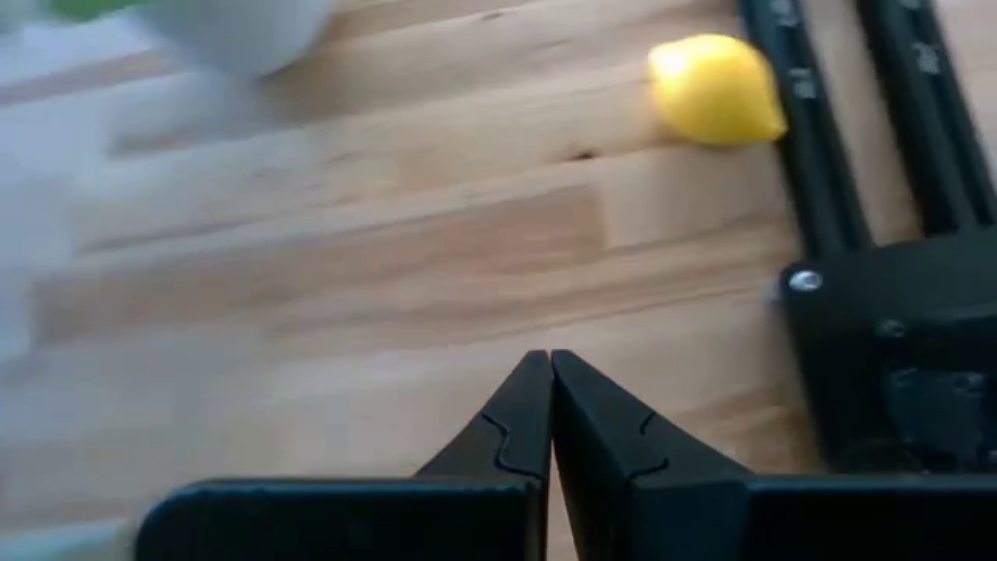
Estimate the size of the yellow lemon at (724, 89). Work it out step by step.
Real size ≈ 5.1 cm
Opposite edges: (657, 100), (775, 82)
Size in the image = √((775 − 657)² + (100 − 82)²) = 119 px
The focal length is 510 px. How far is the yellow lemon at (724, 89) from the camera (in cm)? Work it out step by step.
Distance from the camera = focal length × real size / size in the image = 510 × 5.1 / 119 = 21.9 cm
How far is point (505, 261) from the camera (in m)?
0.244
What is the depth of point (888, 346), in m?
0.201
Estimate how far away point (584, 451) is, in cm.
7.6
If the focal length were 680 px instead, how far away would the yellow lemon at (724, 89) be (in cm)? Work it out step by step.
Distance from the camera = focal length × real size / size in the image = 680 × 5.1 / 119 = 29.1 cm
